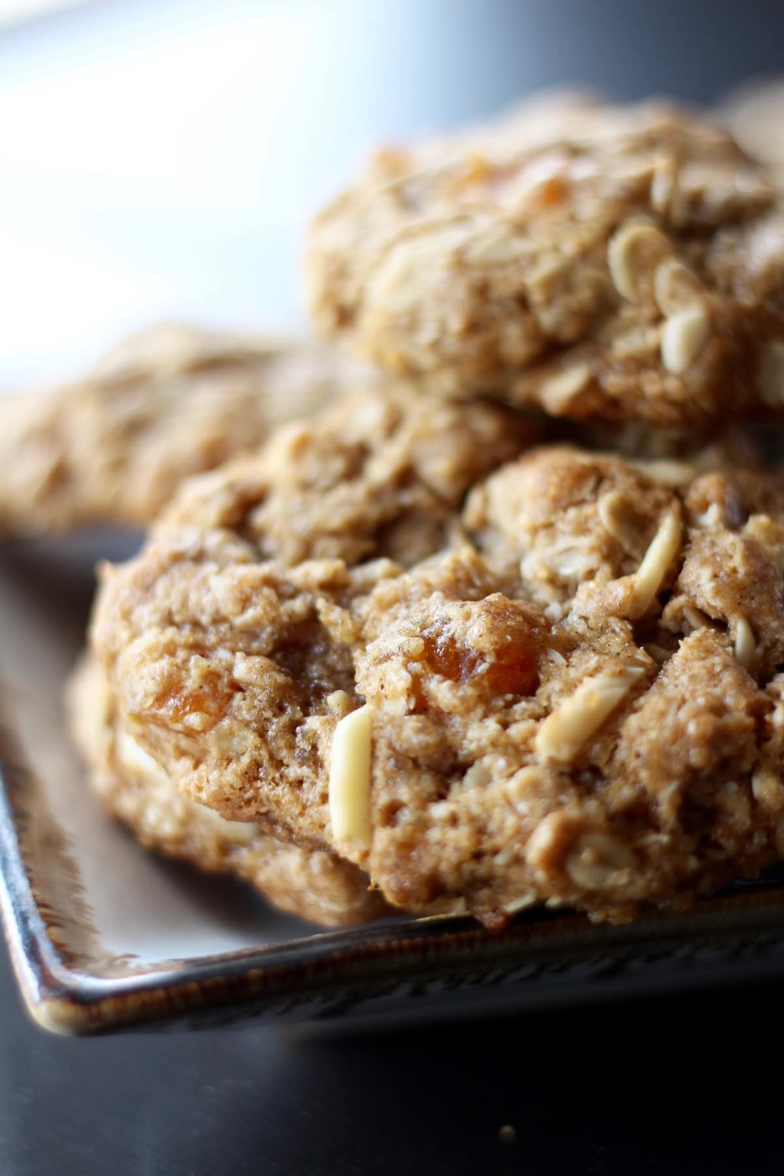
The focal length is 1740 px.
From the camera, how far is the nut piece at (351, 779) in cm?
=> About 17.2 cm.
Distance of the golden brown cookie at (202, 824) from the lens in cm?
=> About 19.6 cm.
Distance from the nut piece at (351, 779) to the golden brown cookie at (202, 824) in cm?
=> About 3.1 cm.
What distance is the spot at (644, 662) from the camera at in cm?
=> About 17.6 cm.
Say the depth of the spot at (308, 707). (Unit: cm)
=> About 18.1 cm.
